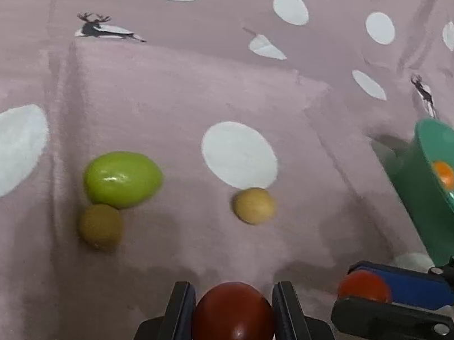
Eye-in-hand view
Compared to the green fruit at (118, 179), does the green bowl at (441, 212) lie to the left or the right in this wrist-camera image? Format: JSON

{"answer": "right"}

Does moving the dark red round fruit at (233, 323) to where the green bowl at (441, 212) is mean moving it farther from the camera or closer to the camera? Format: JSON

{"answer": "farther"}

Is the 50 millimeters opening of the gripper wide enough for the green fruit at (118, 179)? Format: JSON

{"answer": true}

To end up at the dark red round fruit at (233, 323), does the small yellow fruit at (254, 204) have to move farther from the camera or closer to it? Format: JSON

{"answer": "closer"}

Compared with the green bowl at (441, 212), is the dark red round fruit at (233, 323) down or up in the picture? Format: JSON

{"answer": "down"}

